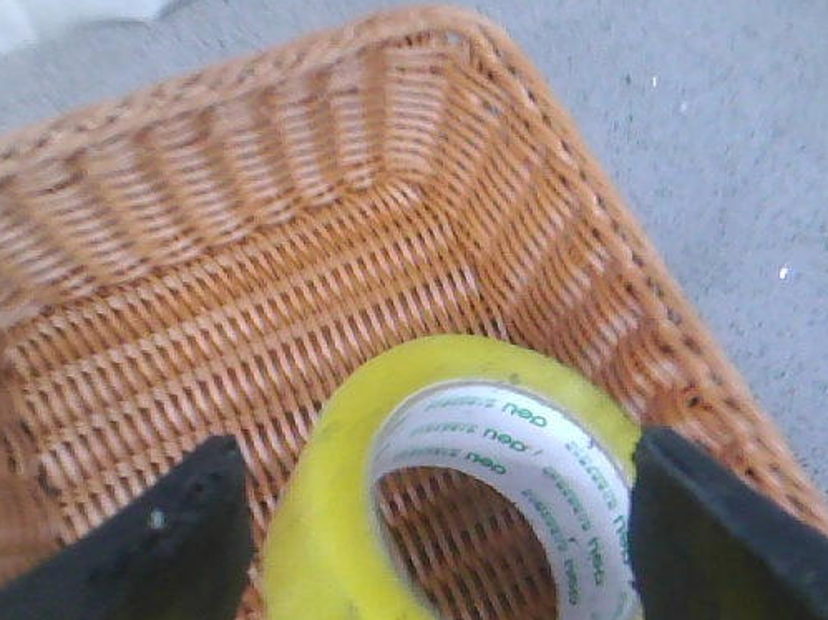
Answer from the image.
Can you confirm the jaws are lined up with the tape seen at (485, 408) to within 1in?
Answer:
No.
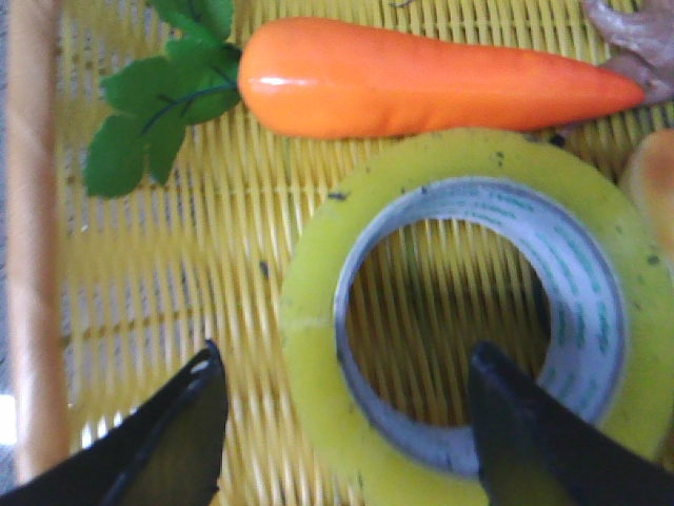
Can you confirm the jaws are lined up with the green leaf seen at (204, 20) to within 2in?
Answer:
No.
